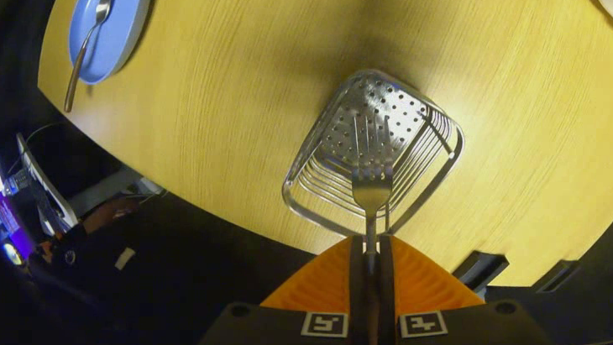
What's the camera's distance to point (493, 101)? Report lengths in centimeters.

The distance from the camera to point (493, 101) is 18.9 centimeters.

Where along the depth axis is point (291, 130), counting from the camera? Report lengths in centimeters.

From the lens, point (291, 130) is about 25.6 centimeters away.

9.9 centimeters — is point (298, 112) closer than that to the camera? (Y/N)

N

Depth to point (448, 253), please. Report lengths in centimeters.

In camera coordinates, point (448, 253) has a depth of 28.1 centimeters.

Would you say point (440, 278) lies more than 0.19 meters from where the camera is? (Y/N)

N

